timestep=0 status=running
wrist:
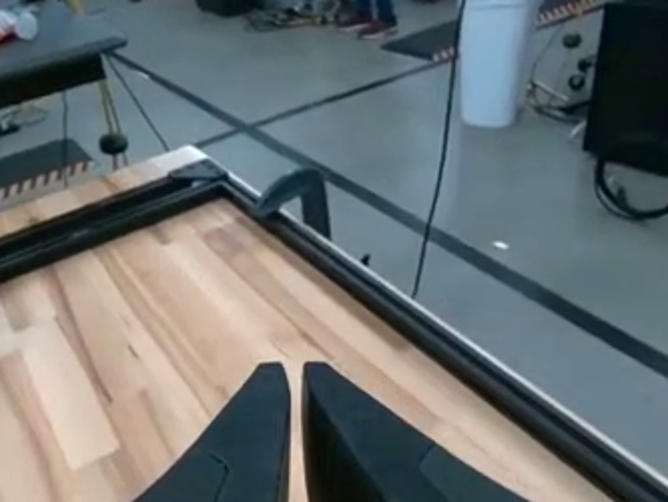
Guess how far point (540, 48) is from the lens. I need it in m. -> ~3.70 meters.
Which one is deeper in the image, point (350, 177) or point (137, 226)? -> Point (350, 177).
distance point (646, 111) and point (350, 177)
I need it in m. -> ~1.09 meters.
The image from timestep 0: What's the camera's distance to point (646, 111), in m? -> ~2.48 meters.
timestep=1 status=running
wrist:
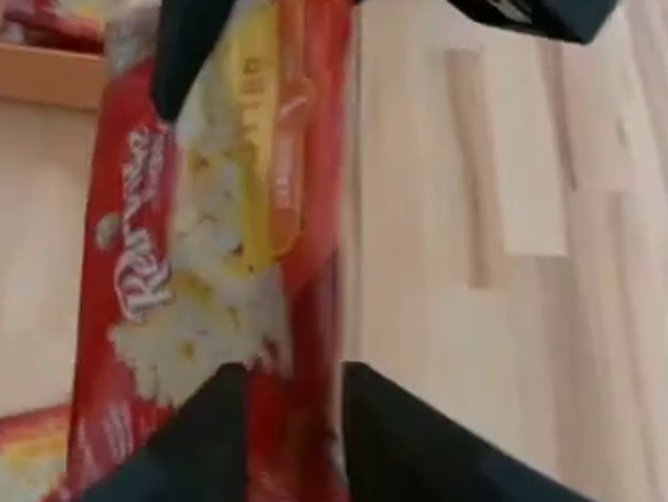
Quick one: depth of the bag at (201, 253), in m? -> ~0.13 meters.
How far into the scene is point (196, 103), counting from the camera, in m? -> ~0.15 meters.
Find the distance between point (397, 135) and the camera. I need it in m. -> ~0.49 meters.
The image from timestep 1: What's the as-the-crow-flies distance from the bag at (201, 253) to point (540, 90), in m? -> ~0.44 meters.
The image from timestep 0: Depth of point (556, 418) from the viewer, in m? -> ~0.49 meters.
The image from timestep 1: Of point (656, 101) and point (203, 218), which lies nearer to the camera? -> Point (203, 218).
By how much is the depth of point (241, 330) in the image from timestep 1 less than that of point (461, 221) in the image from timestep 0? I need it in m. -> 2.31 meters.
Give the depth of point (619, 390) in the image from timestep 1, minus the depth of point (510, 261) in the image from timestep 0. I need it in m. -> -1.78 meters.
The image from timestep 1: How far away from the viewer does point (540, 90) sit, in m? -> ~0.51 meters.
